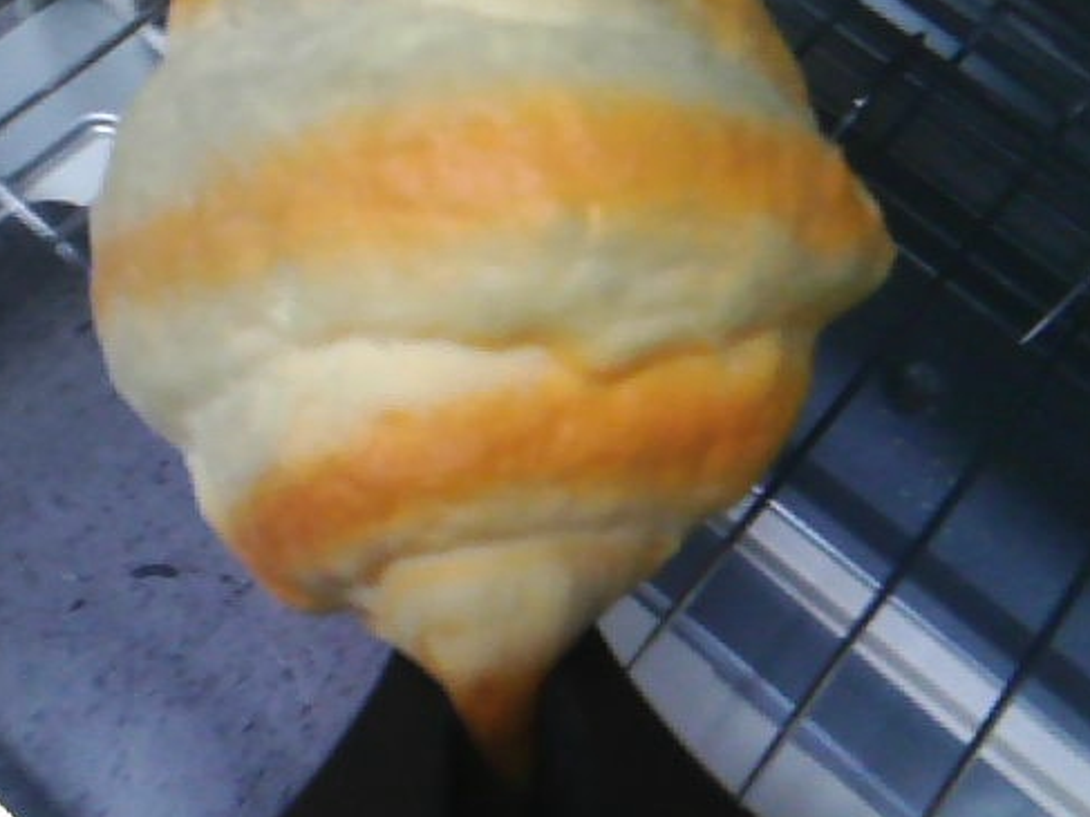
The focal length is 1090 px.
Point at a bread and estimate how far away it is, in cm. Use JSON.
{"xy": [484, 231], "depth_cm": 10.0}
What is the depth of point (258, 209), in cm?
10.3
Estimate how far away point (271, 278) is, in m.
0.102
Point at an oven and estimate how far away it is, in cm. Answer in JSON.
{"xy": [927, 656], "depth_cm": 20.9}
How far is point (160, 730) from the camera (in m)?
0.218
